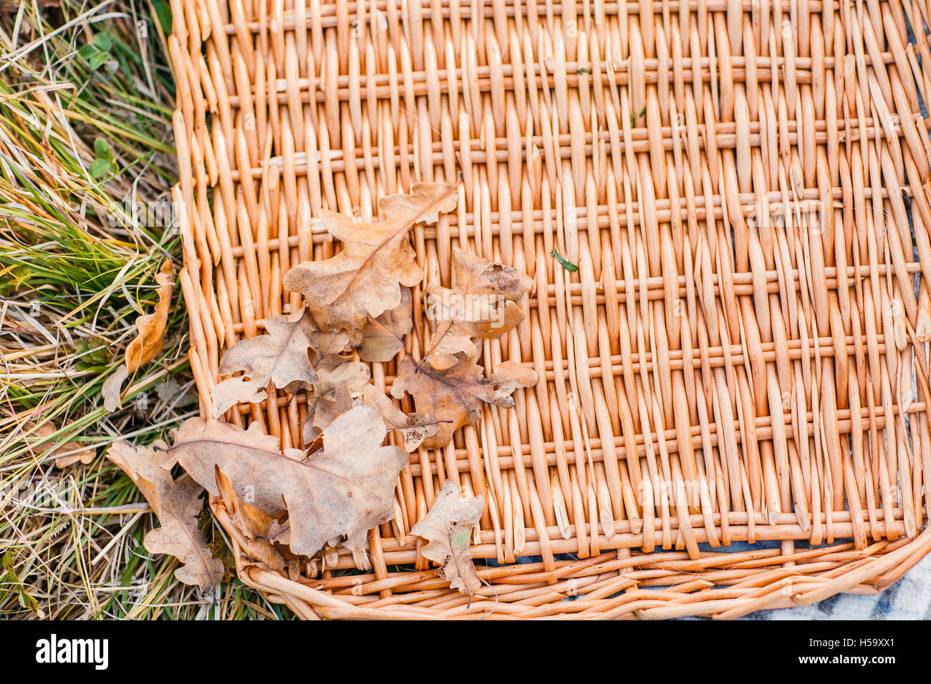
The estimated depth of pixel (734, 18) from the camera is 0.432 m.
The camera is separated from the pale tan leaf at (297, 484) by 0.405 m.
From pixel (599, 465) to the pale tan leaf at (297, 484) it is 0.160 m.
